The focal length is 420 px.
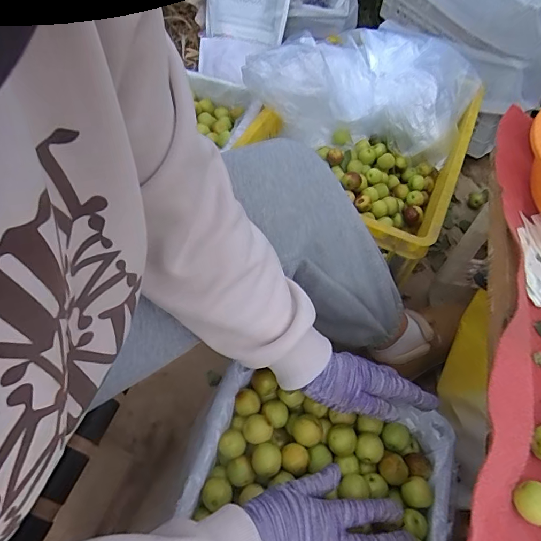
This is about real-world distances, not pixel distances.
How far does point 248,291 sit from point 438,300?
2.003 feet

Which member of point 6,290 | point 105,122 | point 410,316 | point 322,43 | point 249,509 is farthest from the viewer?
point 322,43

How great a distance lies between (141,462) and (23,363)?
54.9 cm

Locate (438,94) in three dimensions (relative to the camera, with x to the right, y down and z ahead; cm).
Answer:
(31.5, -33.1, 78.5)

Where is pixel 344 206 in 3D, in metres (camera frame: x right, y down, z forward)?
(0.093, -0.080, 0.524)

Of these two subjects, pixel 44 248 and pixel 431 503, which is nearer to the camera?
pixel 44 248

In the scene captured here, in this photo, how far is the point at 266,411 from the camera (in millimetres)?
507

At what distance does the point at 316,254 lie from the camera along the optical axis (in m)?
0.516

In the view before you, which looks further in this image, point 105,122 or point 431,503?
point 431,503

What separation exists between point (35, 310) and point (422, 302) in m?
0.848

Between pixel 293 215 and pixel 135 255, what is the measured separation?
229 millimetres

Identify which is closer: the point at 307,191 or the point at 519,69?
the point at 307,191

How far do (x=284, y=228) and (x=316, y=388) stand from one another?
0.182 m

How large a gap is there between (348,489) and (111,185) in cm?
40.4

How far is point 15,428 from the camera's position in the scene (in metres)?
0.187

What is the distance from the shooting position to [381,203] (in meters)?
0.784

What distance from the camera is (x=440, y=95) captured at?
78.8cm

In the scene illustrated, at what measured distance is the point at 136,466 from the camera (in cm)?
65.7

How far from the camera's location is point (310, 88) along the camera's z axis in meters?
0.745

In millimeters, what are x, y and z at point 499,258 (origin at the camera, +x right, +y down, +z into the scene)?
(276, -14, 502)

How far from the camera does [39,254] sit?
0.189 meters

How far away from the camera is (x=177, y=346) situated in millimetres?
467

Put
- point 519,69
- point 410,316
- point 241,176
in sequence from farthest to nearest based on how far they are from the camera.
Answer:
point 519,69 > point 410,316 > point 241,176
